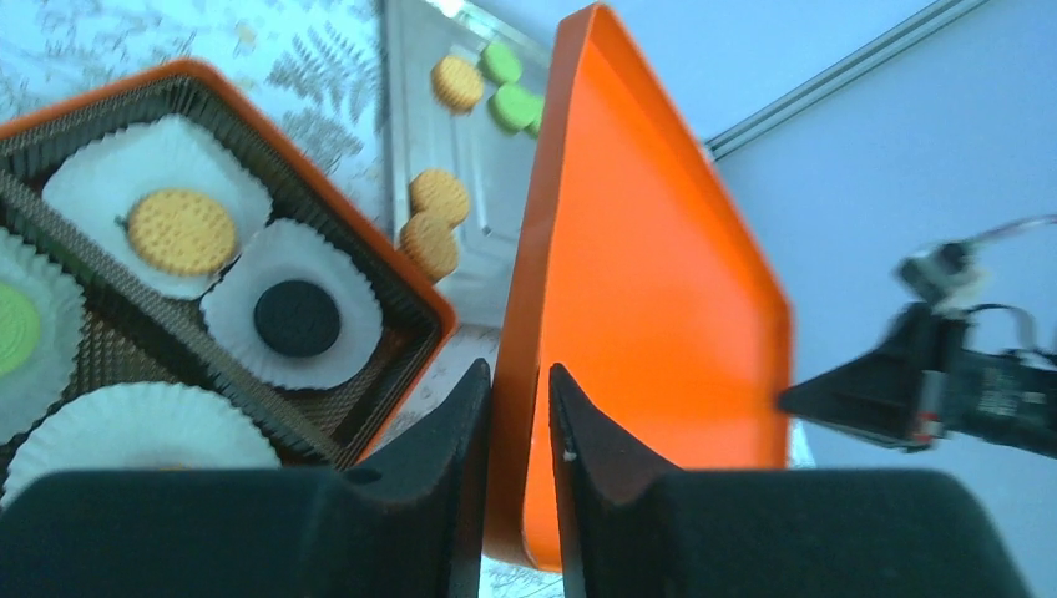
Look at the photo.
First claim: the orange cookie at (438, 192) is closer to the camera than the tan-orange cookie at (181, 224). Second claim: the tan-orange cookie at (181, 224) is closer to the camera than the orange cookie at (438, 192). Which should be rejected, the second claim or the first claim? the first claim
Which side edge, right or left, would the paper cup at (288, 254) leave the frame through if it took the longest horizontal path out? right
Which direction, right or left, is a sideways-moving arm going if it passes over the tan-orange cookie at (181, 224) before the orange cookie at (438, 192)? right
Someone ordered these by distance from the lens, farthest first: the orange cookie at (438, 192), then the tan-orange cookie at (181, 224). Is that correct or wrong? correct
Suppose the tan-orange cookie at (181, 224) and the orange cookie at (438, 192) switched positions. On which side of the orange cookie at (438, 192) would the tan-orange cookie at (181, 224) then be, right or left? right
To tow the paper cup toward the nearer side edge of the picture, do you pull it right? no
